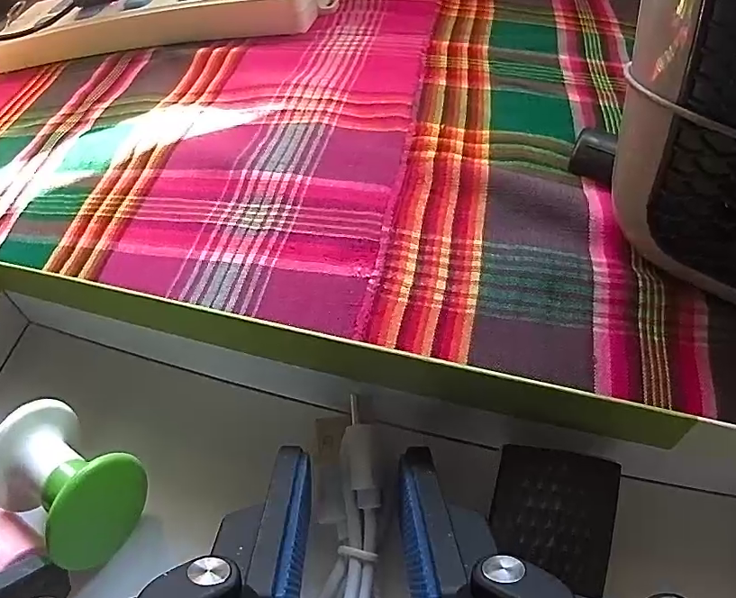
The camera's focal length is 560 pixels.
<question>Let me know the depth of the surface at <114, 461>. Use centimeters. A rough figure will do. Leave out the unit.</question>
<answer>11</answer>
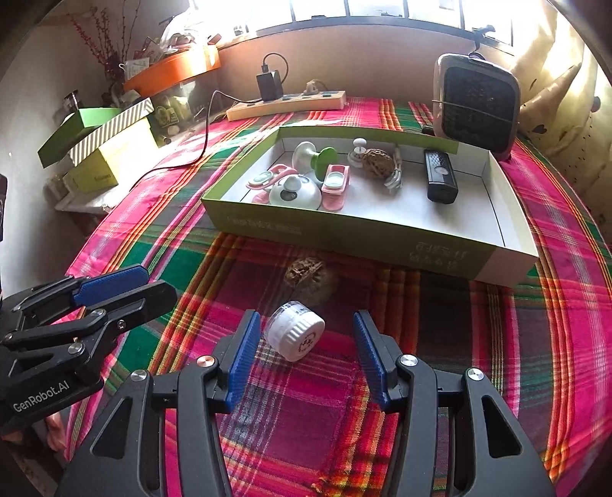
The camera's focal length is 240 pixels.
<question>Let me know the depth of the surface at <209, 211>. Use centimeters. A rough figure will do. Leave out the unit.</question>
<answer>17</answer>
